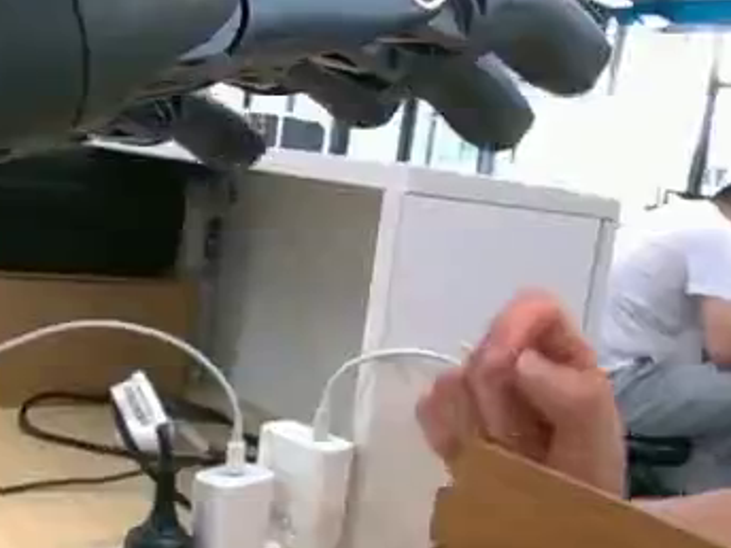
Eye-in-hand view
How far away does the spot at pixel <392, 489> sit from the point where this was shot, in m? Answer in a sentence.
Seen from the camera, the spot at pixel <392, 489> lies at a depth of 0.521 metres.
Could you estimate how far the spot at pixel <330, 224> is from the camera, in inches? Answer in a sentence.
The estimated depth of the spot at pixel <330, 224> from the camera is 32.7 inches.
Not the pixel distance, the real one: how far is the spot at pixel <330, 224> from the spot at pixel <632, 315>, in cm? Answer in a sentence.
Measured in 3D, the distance from the spot at pixel <330, 224> to the spot at pixel <632, 315> is 141.7 centimetres.
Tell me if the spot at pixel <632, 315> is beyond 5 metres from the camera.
no
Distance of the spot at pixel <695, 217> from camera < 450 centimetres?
yes
